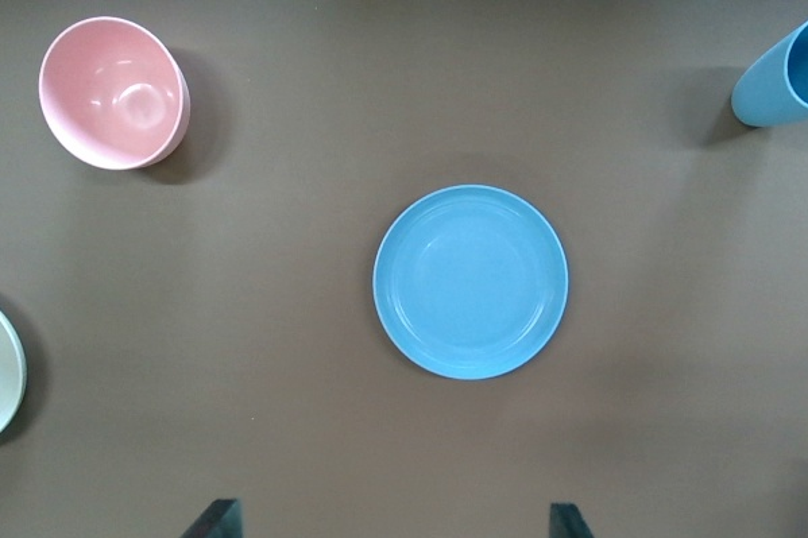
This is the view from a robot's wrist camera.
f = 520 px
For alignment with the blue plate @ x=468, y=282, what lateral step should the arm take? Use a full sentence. Seen from the wrist camera, the blue plate @ x=468, y=282 is offset from the fingertips by 5.0 centimeters to the right.
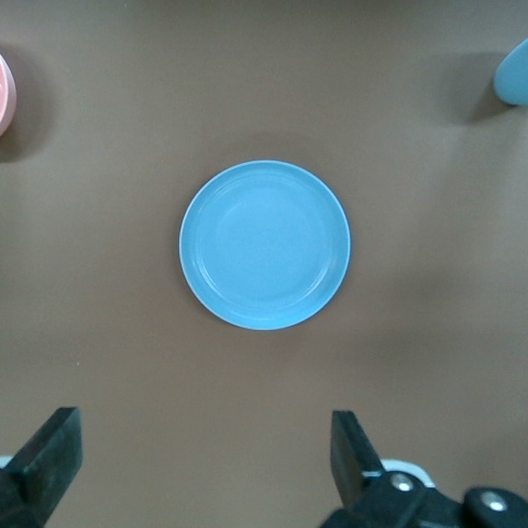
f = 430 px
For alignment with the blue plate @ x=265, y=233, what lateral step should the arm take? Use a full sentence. Seen from the wrist camera, the blue plate @ x=265, y=233 is offset from the fingertips by 4.7 centimeters to the right.
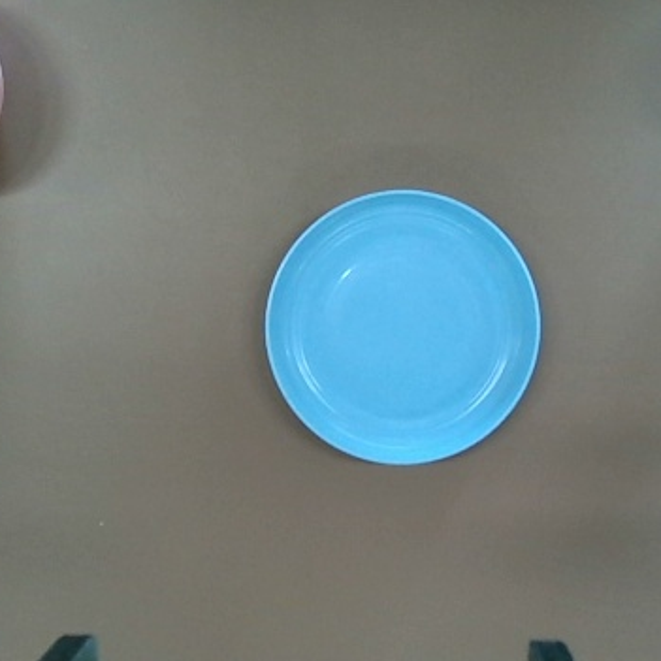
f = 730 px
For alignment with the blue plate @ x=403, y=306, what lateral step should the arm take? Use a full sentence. Seen from the wrist camera, the blue plate @ x=403, y=306 is offset from the fingertips by 4.1 centimeters to the right.
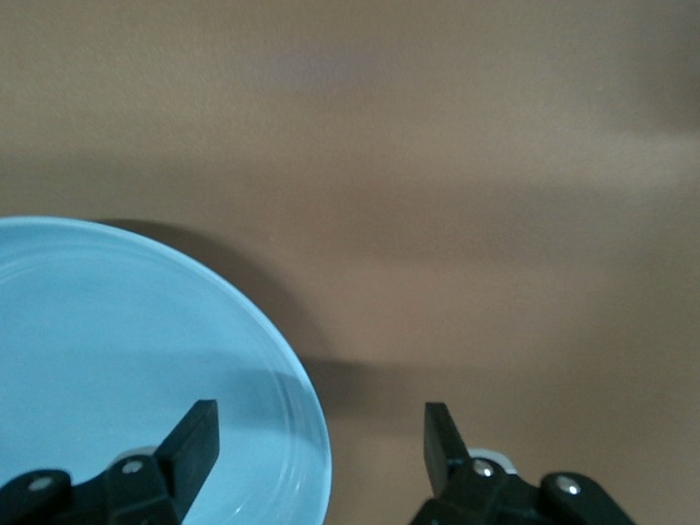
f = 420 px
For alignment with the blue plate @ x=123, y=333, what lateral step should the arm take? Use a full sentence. Seen from the wrist camera, the blue plate @ x=123, y=333 is offset from the fingertips by 8.3 centimeters to the left.
